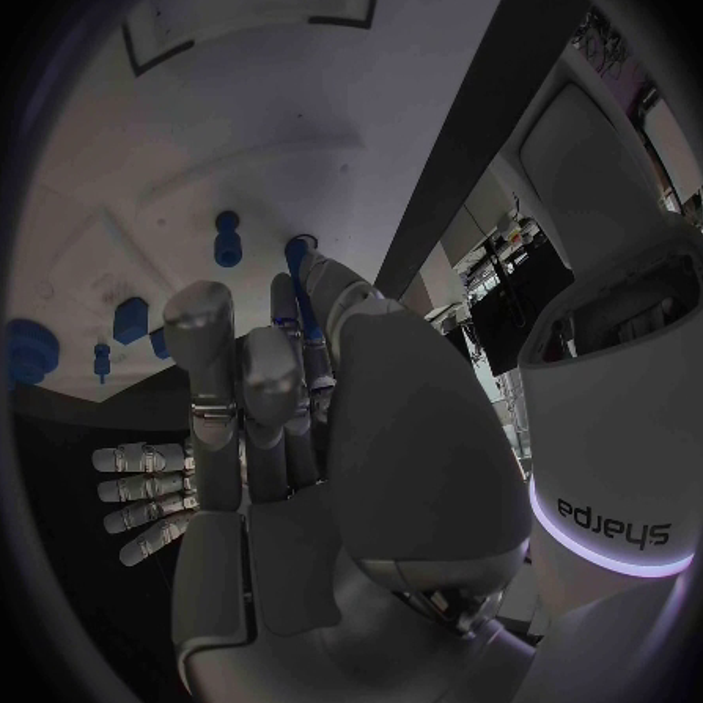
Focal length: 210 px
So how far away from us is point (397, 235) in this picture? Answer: 17.7 centimetres.
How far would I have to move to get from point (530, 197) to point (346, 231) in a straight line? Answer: 25.8 centimetres.
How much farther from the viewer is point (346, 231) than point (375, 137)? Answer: 5.3 centimetres.
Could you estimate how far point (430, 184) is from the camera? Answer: 13.3 centimetres.
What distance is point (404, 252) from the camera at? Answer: 20.9 centimetres.
